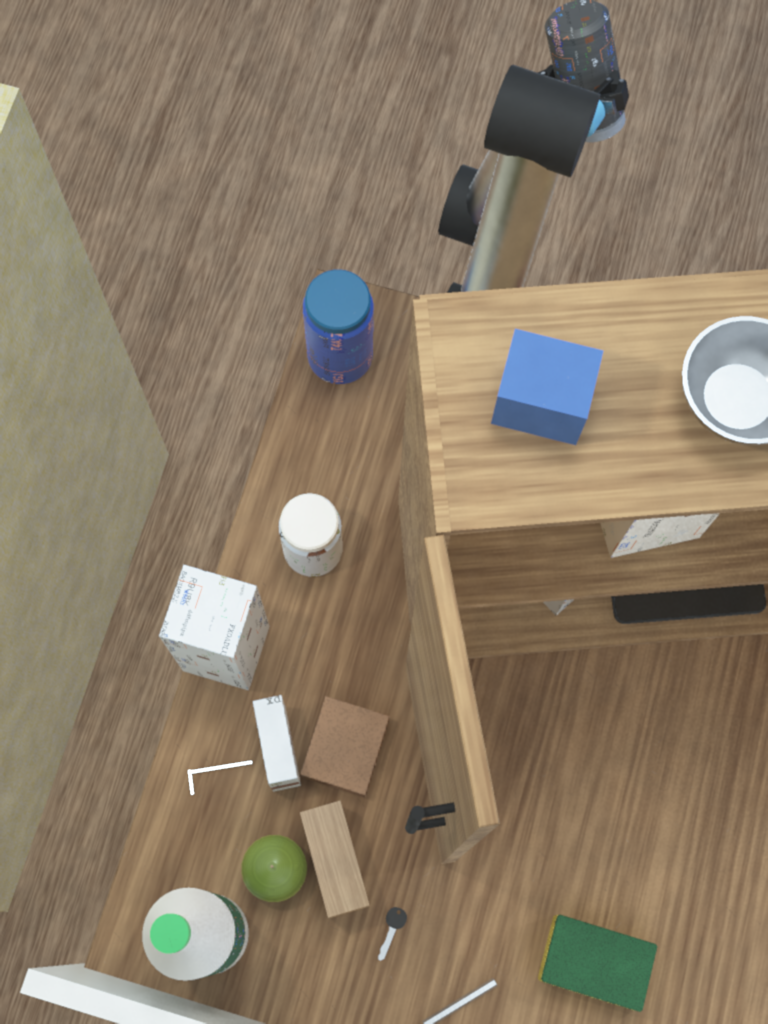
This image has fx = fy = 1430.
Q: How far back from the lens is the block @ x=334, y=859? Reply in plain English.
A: That's 4ft.
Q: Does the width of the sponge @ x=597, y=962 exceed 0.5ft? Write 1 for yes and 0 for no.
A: 0
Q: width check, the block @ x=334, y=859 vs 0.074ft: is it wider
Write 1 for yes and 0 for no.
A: 1
